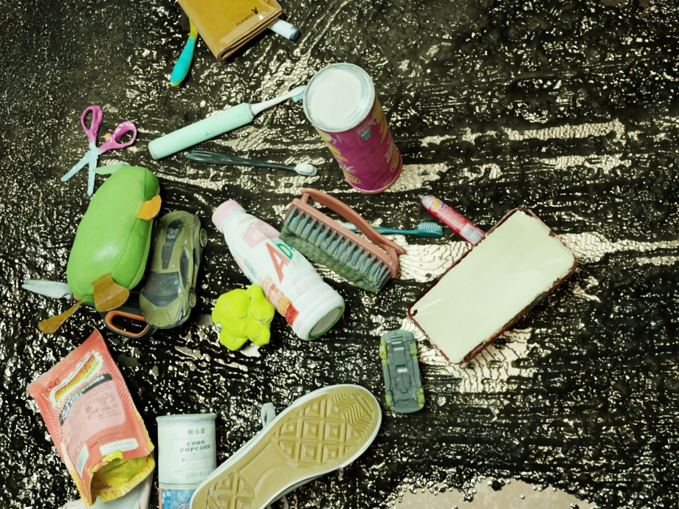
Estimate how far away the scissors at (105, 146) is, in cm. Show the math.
Opposite edges: (125, 121), (90, 196)
Real size parallel to the image plane ≈ 11.6 cm
Size in the image = √((125 − 90)² + (196 − 121)²) = 83 px
Focal length ≈ 680 px
Depth = focal length × real size ÷ size in the image = 680 × 11.6 ÷ 83 = 95.0 cm
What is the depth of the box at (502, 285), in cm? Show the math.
Opposite edges: (429, 341), (552, 231)
Real size parallel to the image plane ≈ 17.3 cm
Size in the image = √((552 − 429)² + (341 − 231)²) = 165 px
Depth = focal length × real size ÷ size in the image = 680 × 17.3 ÷ 165 = 71.3 cm
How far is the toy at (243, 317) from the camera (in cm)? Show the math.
Opposite edges: (238, 288), (238, 349)
Real size parallel to the image plane ≈ 7.3 cm
Size in the image = 349 − 288 = 61 px
Depth = focal length × real size ÷ size in the image = 680 × 7.3 ÷ 61 = 81.4 cm
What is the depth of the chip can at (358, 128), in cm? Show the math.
Opposite edges: (327, 65), (375, 193)
Real size parallel to the image plane ≈ 14.6 cm
Size in the image = √((375 − 327)² + (193 − 65)²) = 137 px
Depth = focal length × real size ÷ size in the image = 680 × 14.6 ÷ 137 = 72.5 cm
